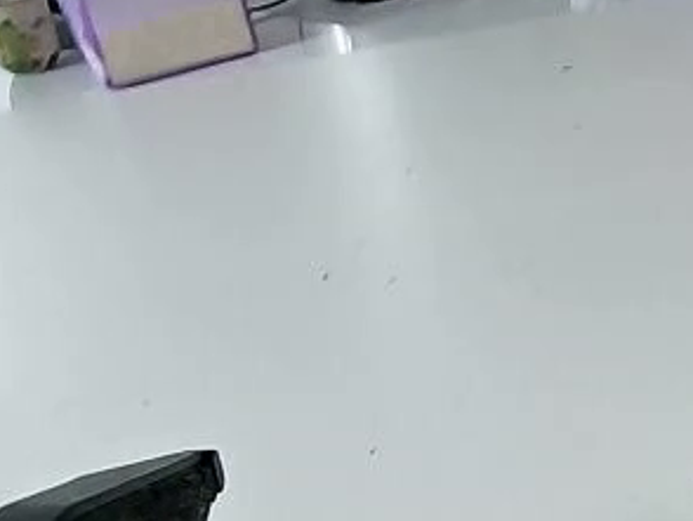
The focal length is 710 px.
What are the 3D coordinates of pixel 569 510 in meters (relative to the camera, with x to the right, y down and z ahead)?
(0.045, 0.049, 0.134)

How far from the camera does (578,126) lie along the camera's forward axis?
314 millimetres

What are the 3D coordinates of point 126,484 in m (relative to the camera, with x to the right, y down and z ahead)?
(-0.024, 0.025, 0.079)

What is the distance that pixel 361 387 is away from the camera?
188mm

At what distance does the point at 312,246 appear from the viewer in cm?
27.2

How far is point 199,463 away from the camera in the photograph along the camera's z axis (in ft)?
0.32

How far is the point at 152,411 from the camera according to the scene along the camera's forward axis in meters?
0.20

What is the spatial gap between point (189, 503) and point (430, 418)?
8.9cm

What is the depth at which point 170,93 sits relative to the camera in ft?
1.64

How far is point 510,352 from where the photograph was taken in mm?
188

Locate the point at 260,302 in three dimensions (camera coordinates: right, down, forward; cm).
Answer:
(-2.8, 1.4, 24.1)

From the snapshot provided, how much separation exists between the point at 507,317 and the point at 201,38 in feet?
1.21

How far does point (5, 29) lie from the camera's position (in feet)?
2.01

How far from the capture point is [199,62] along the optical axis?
1.717 ft
